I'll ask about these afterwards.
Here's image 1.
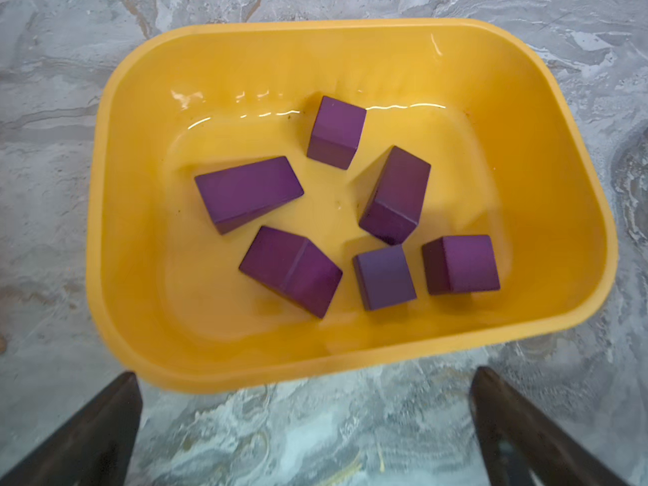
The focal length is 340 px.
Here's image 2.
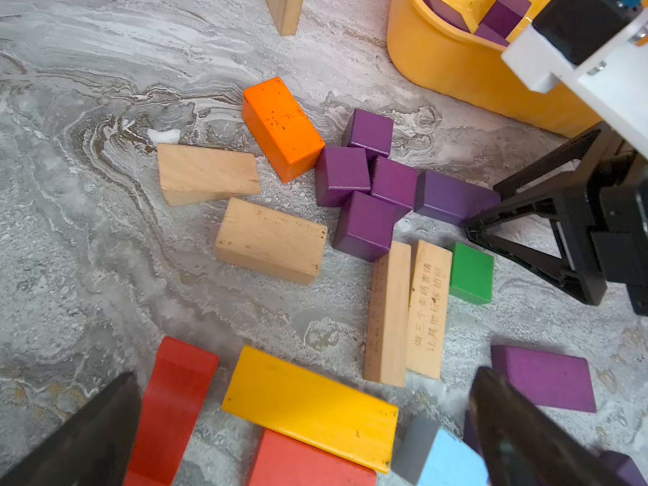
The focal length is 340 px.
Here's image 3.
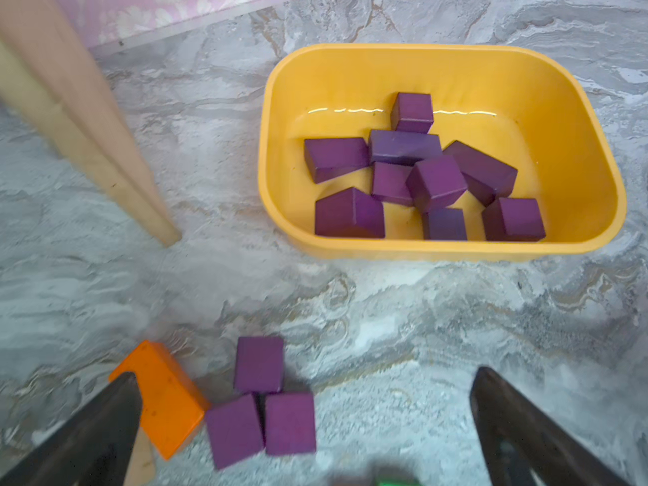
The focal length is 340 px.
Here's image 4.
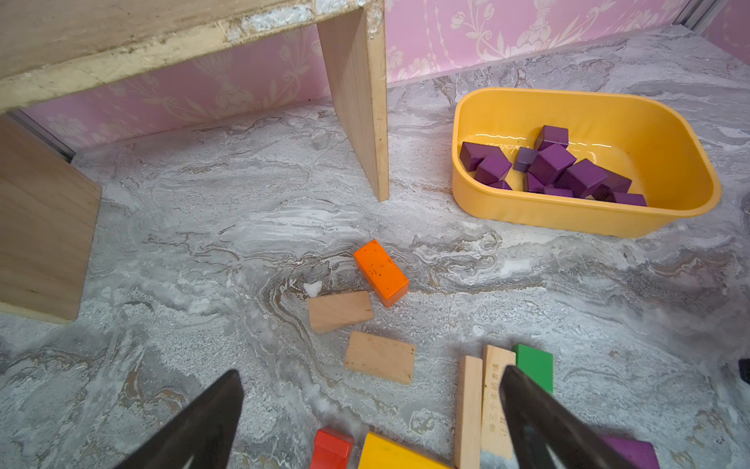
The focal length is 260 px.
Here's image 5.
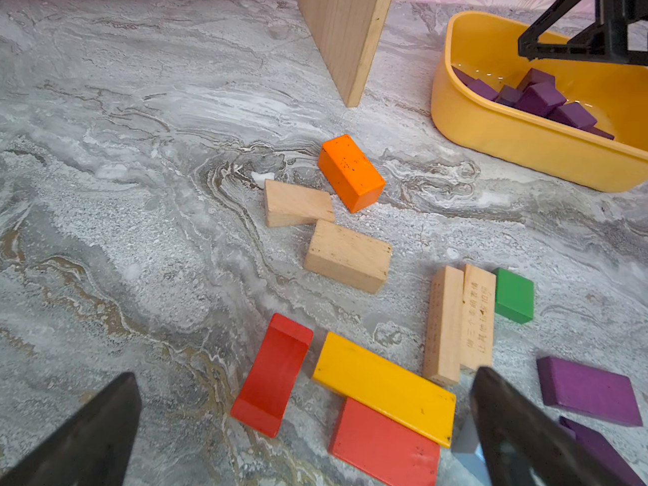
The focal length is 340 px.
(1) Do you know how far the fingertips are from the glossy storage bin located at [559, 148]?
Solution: 13.3 inches
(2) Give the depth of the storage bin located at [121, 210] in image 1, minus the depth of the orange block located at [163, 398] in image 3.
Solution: -1.7 inches
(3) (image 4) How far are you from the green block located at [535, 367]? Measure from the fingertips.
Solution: 8.0 inches
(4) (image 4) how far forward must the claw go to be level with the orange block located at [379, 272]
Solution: 6.2 inches
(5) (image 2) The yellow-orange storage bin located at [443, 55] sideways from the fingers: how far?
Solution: 4.1 inches right
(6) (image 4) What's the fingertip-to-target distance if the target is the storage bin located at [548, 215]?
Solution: 10.5 inches
